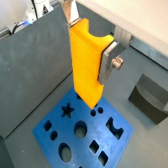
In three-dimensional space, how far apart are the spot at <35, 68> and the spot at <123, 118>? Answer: 31.2 centimetres
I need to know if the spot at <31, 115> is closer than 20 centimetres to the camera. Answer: no
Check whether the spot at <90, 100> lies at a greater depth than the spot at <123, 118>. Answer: no
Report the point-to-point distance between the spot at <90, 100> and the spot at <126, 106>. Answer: 29.3 centimetres
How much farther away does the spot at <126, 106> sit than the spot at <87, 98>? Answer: 23.2 centimetres
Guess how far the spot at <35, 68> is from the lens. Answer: 33.2 centimetres
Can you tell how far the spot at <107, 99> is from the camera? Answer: 42.0 centimetres
